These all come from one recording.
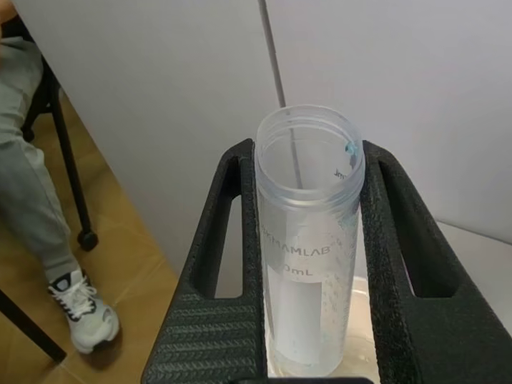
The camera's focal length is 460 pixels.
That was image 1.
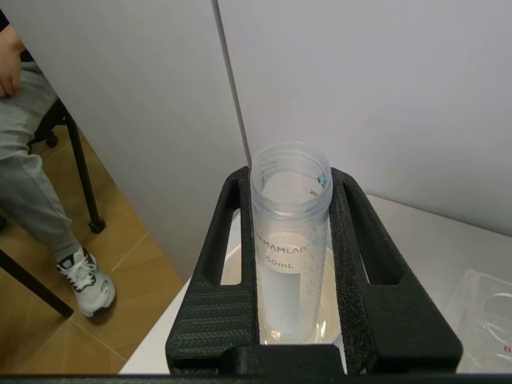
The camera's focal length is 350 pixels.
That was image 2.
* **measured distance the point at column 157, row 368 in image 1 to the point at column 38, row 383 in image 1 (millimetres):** 1383
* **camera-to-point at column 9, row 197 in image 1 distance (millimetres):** 1027
